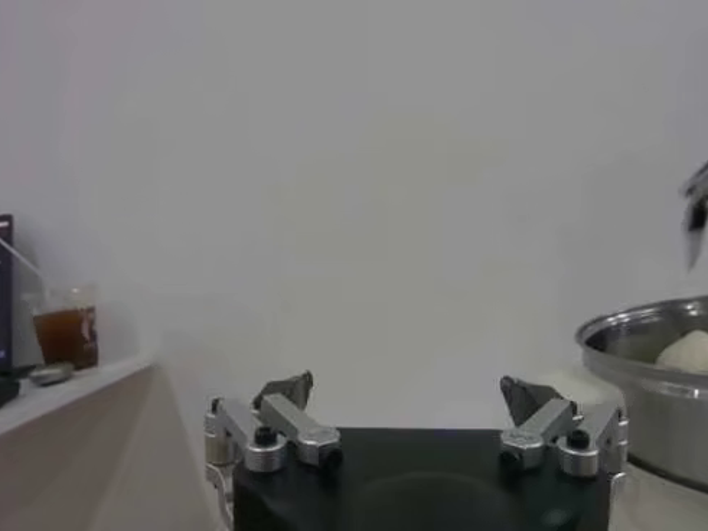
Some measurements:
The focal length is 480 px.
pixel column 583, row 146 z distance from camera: 26.2in
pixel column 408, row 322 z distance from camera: 28.4in
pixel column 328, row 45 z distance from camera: 28.1in
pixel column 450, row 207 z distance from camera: 27.5in
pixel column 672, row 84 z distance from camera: 25.3in
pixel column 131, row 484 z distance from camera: 31.8in
